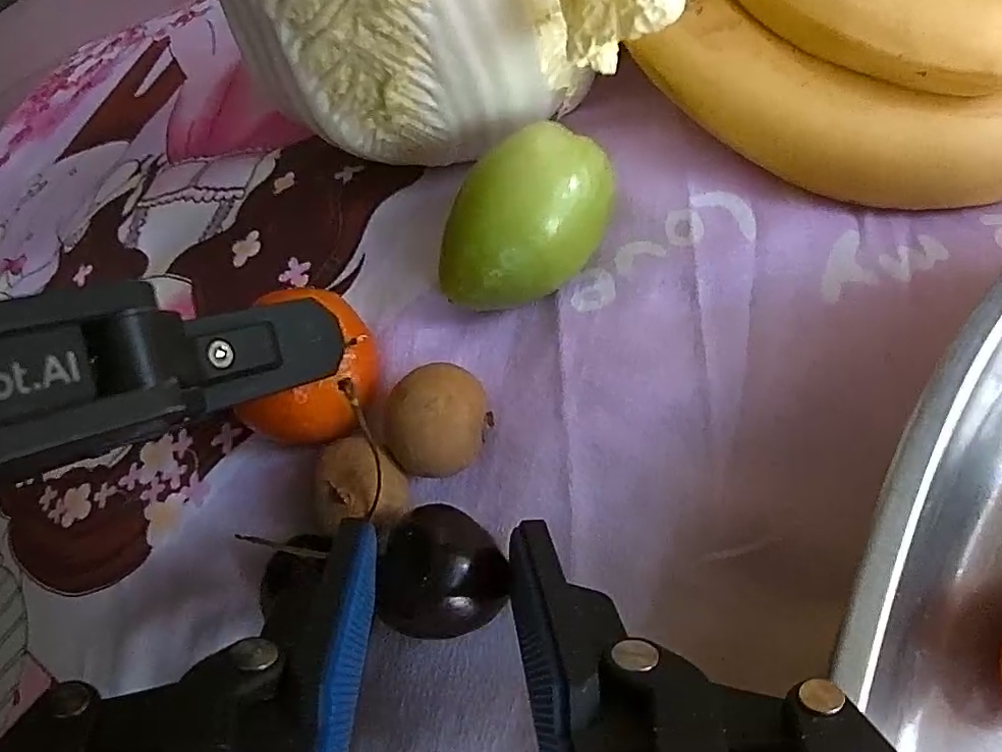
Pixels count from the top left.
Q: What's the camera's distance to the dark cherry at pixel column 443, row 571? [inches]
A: 4.8in.
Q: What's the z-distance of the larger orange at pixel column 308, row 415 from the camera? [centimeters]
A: 14.8cm.
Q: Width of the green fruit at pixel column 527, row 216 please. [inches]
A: 1.4in.
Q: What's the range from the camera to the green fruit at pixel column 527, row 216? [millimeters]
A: 143mm.
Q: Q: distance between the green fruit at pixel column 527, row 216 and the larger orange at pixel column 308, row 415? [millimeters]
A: 70mm.
